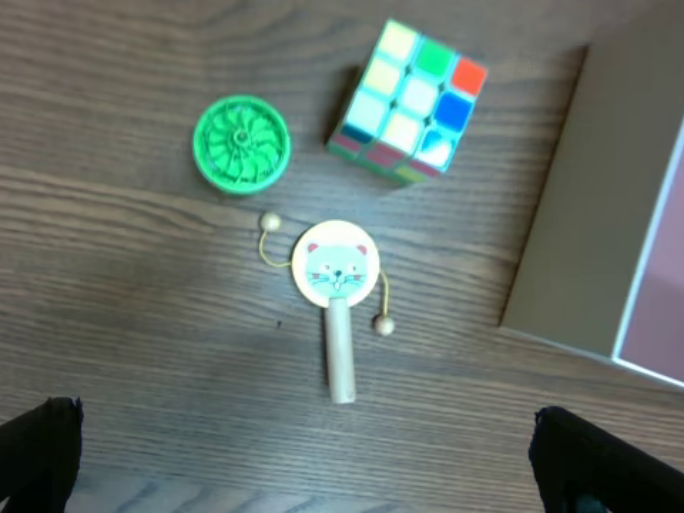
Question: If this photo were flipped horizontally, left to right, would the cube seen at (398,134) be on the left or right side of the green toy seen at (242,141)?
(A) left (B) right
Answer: (A) left

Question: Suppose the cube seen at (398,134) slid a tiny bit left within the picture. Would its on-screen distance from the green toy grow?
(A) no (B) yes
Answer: (A) no

